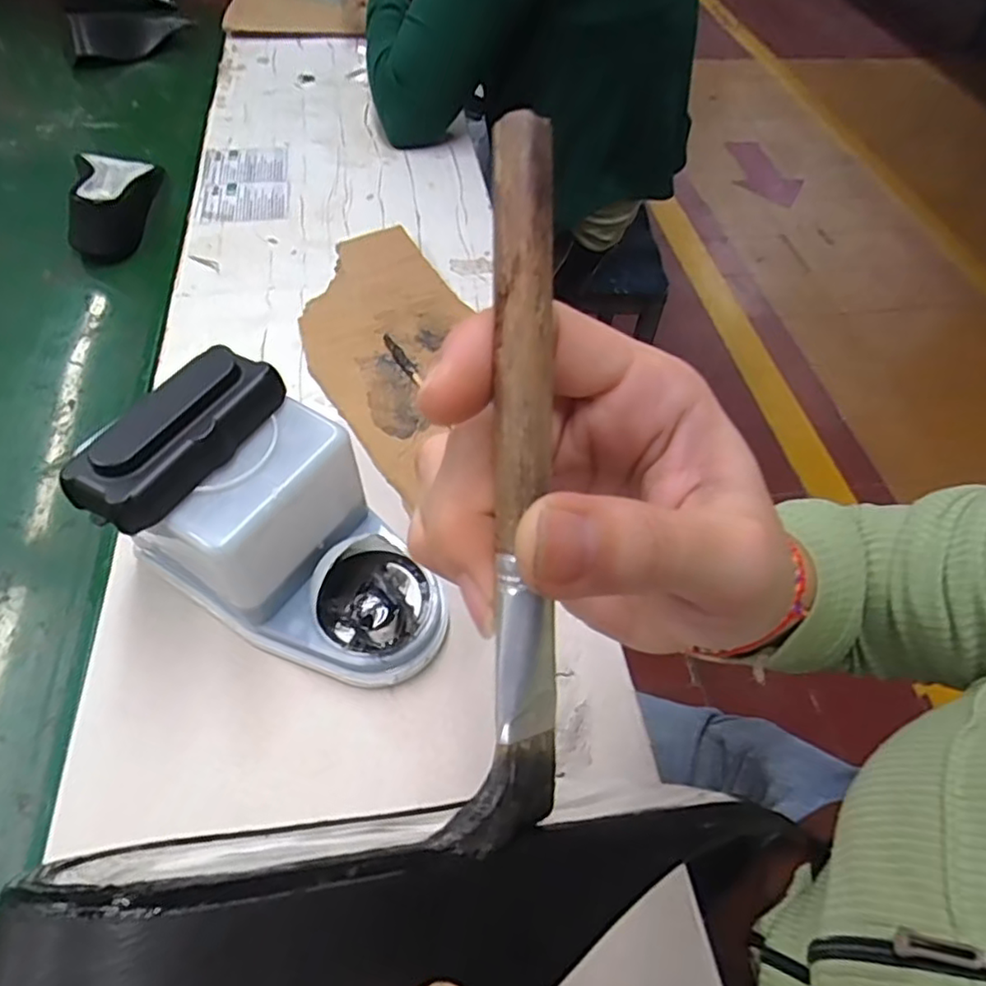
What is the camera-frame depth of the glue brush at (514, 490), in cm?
12.4
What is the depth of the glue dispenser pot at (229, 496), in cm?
33.8
